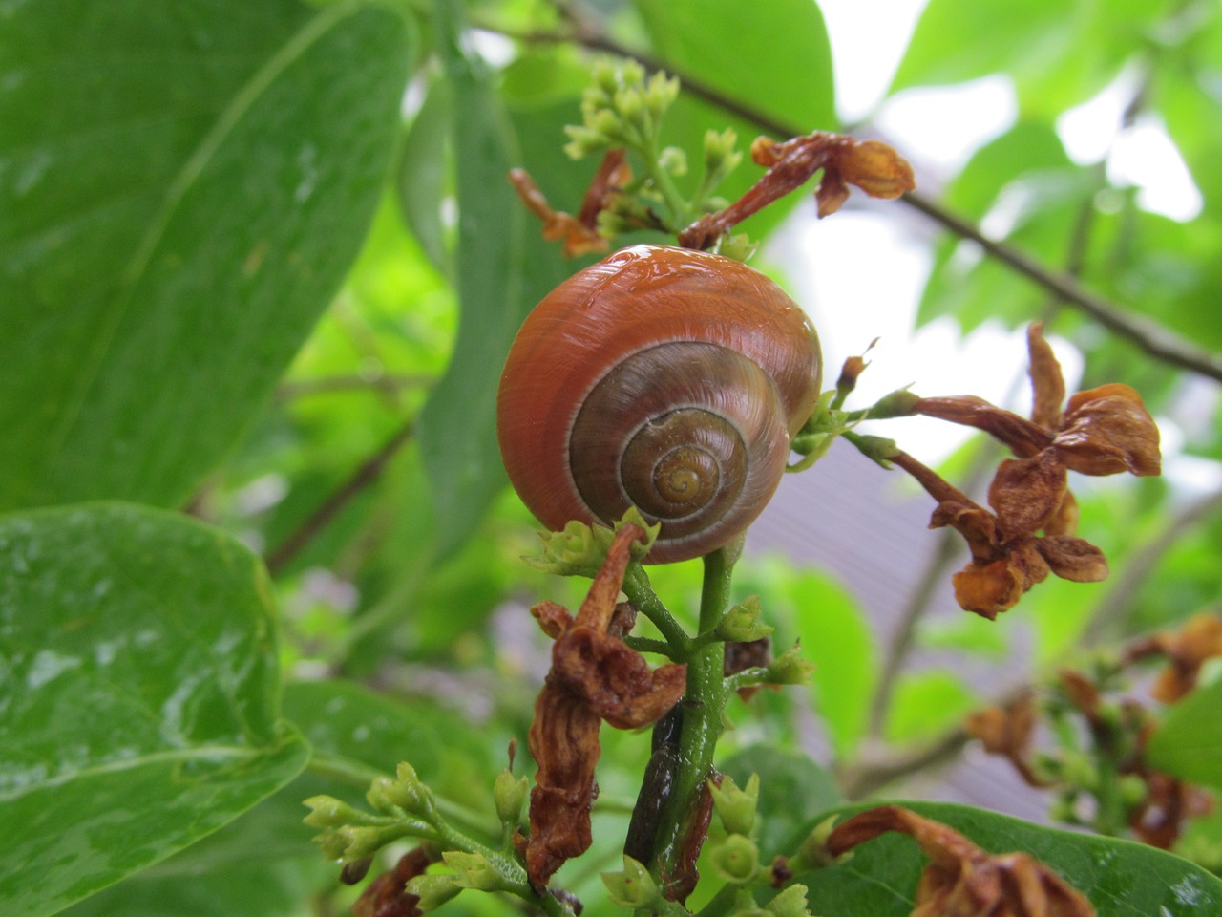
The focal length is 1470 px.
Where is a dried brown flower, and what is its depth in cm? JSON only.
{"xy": [584, 708], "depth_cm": 8.8}
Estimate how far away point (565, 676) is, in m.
0.087
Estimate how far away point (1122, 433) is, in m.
0.101
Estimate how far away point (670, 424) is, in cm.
9.3
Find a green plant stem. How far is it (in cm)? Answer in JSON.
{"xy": [698, 715], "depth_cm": 9.5}
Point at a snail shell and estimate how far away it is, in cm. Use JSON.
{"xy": [659, 395], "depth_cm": 9.4}
